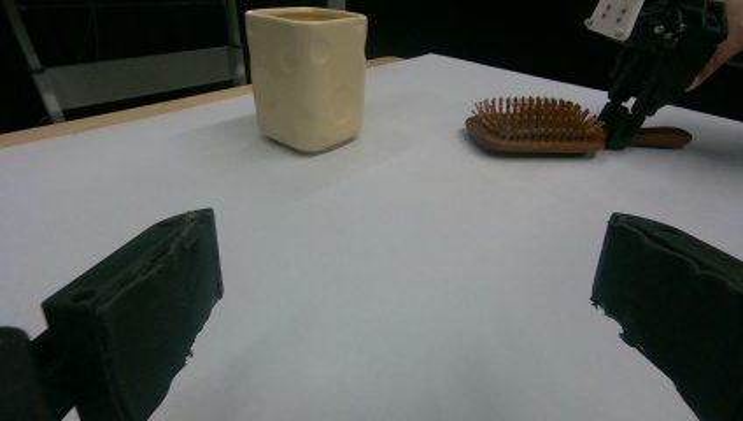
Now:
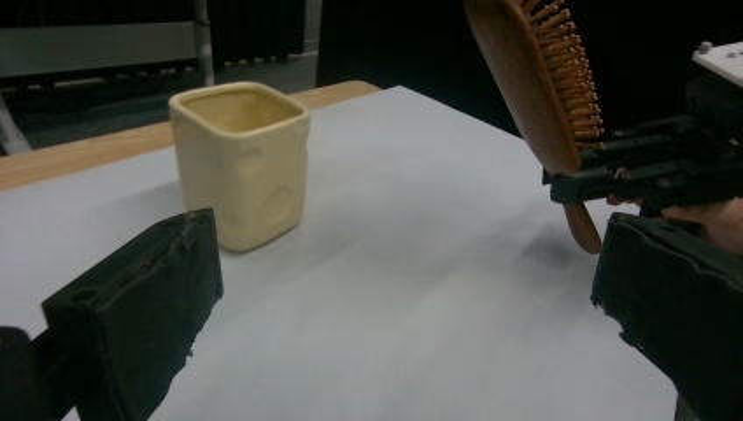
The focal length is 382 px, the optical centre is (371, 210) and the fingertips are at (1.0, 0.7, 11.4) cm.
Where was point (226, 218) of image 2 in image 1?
[297, 113]
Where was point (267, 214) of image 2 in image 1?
[334, 113]
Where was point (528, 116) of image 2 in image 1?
out of view
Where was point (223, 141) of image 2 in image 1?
[296, 28]
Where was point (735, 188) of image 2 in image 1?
out of view
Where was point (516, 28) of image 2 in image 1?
out of view
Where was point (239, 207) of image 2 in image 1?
[310, 99]
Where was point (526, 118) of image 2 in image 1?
out of view
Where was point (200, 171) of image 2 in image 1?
[272, 72]
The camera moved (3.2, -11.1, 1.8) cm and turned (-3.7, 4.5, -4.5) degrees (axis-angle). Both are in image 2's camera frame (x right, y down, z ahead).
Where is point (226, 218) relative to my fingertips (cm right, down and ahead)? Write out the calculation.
Match in image 1: (297, 113)
Lens distortion: small
Corrected for the turn = (297, 113) rotated by (3.7, -4.5, 4.5) degrees = (273, 77)
Disparity in y = 77 − 218 = -141 px
Pixels from centre = 77 − 210 = -133 px
Depth = (focal length × move down − pixels from centre × move ahead) ÷ disparity = (382 × (-11.1) − (-133) × 1.8) ÷ (-141) = (-4240.2 − (-239.4)) ÷ (-141) = -4000.8 ÷ (-141) = 28.4 cm
Right of the camera = (x − centre x) × depth ÷ focal length = (226 − 371) × 28.4 ÷ 382 = -10.8 cm
Down from the camera = (y − centre y) × depth ÷ focal length = (218 − 210) × 28.4 ÷ 382 = 0.6 cm
Offset = (right, down, depth) − fingertips = (-10.8, 0.6, 28.4) − (1.0, 0.7, 11.4) = (-11.8, -0.1, 17.0) cm
Between the fingers? no
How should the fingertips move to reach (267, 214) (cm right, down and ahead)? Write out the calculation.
Match in image 1: (334, 113)
Lens distortion: small
Corrected for the turn = (334, 113) rotated by (3.7, -4.5, 4.5) degrees = (311, 81)
Disparity in y = 81 − 214 = -133 px
Pixels from centre = 81 − 210 = -129 px
Depth = (focal length × move down − pixels from centre × move ahead) ÷ disparity = (382 × (-11.1) − (-129) × 1.8) ÷ (-133) = (-4240.2 − (-232.2)) ÷ (-133) = -4008 ÷ (-133) = 30.1 cm
Right of the camera = (x − centre x) × depth ÷ focal length = (267 − 371) × 30.1 ÷ 382 = -8.2 cm
Down from the camera = (y − centre y) × depth ÷ focal length = (214 − 210) × 30.1 ÷ 382 = 0.3 cm
Offset = (right, down, depth) − fingertips = (-8.2, 0.3, 30.1) − (1.0, 0.7, 11.4) = (-9.2, -0.4, 18.7) cm
Between the fingers? no
